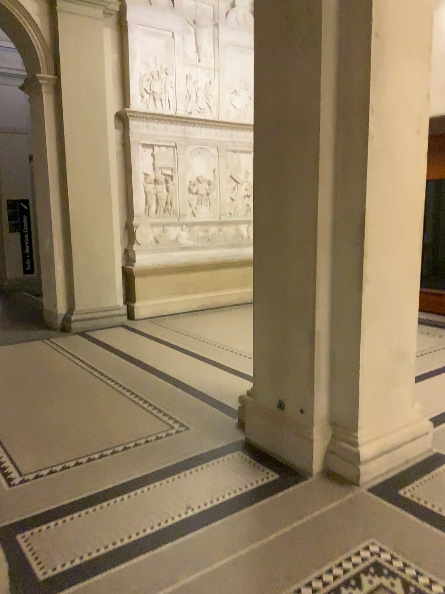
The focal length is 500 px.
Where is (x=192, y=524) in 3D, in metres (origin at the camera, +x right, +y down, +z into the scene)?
(-0.14, 1.14, 2.41)

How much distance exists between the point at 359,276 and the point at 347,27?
131cm

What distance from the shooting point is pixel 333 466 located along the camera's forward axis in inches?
112

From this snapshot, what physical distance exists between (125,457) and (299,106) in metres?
2.30

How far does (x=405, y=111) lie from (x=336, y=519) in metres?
2.19

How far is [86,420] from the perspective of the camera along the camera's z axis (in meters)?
3.60

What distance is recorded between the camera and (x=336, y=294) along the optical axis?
2877 mm

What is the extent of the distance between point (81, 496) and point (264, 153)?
219 cm

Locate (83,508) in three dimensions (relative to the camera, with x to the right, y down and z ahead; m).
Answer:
(-0.71, 1.12, 2.55)

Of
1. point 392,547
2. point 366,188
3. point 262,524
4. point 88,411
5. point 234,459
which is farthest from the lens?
point 88,411

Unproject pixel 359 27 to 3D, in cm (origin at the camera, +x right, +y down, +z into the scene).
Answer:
(72, -137, 259)

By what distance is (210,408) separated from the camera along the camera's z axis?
3.82 metres

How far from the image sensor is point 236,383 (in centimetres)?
441

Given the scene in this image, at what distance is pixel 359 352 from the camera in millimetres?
2820

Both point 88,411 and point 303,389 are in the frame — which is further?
point 88,411

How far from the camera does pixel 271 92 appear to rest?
9.41 feet

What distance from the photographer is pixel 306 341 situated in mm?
2865

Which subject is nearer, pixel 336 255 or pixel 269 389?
pixel 336 255

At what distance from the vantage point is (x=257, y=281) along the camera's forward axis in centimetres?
315

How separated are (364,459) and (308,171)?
164 centimetres

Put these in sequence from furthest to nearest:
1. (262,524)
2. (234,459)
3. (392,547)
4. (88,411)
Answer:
(88,411), (234,459), (262,524), (392,547)

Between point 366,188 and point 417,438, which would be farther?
point 417,438

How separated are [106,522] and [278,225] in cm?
185
